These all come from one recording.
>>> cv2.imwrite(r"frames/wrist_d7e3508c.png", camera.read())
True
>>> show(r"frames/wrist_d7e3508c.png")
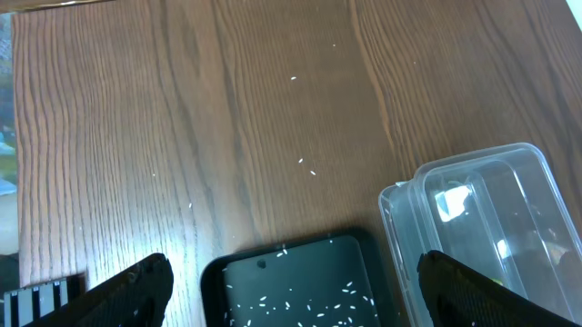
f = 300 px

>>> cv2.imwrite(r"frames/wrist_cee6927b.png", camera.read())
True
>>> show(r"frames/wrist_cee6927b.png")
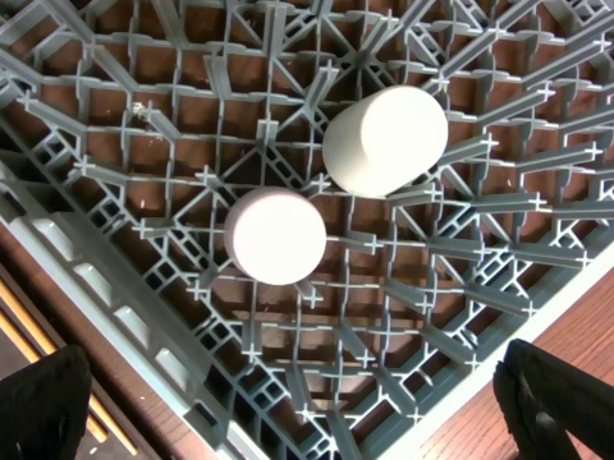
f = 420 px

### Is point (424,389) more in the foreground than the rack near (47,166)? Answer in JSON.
{"answer": false}

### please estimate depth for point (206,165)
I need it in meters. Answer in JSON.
{"answer_m": 0.346}

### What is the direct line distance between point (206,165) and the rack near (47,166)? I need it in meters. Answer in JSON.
{"answer_m": 0.125}

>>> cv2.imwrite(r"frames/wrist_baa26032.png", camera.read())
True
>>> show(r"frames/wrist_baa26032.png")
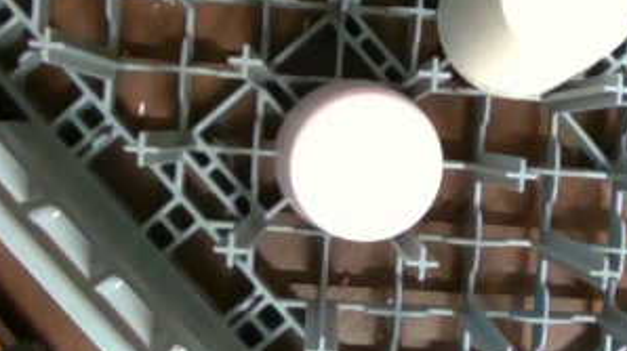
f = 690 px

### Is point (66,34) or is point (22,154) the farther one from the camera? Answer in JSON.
{"answer": "point (66,34)"}

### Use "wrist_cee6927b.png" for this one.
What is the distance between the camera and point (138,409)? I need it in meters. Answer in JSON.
{"answer_m": 0.347}

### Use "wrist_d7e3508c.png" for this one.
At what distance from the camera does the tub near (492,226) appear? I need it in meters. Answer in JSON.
{"answer_m": 0.350}

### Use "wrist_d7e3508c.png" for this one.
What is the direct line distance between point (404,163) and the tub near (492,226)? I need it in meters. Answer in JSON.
{"answer_m": 0.127}

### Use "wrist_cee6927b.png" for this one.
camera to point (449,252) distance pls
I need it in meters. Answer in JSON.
{"answer_m": 0.343}

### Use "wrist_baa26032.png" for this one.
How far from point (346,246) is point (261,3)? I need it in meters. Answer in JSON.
{"answer_m": 0.132}

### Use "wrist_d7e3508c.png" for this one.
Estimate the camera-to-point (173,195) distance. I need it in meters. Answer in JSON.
{"answer_m": 0.342}

